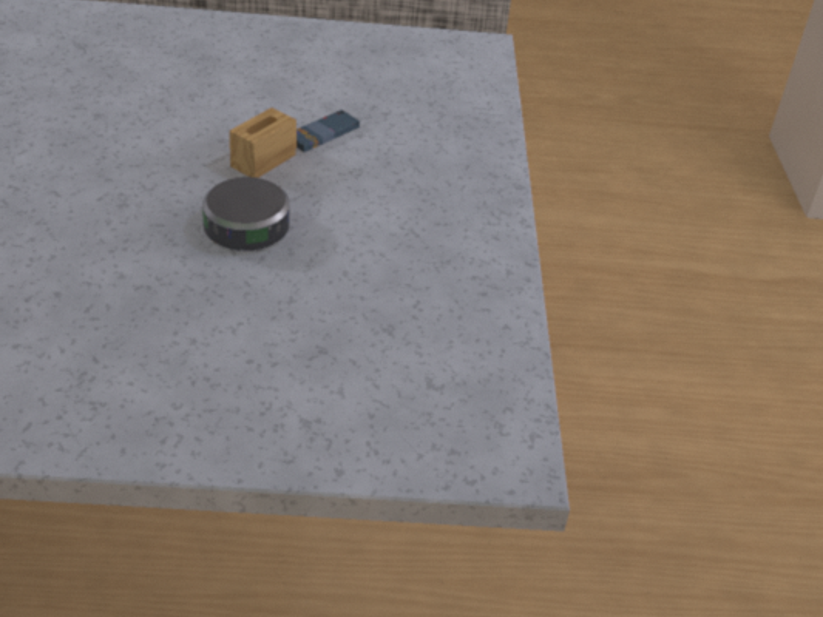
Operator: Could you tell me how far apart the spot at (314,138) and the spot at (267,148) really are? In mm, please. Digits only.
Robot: 75
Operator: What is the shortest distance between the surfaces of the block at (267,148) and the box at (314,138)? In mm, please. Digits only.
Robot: 9
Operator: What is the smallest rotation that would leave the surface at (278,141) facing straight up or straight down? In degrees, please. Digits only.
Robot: 89
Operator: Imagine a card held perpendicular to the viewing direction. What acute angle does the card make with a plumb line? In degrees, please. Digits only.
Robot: 42
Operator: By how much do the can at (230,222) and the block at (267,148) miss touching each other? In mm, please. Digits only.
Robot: 39
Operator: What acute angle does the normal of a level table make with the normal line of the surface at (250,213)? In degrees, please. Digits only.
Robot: 0
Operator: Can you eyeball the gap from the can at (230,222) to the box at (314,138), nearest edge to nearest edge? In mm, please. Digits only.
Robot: 103
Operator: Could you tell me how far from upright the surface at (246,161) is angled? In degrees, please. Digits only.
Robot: 0
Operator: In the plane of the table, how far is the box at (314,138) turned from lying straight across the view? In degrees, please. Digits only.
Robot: 45
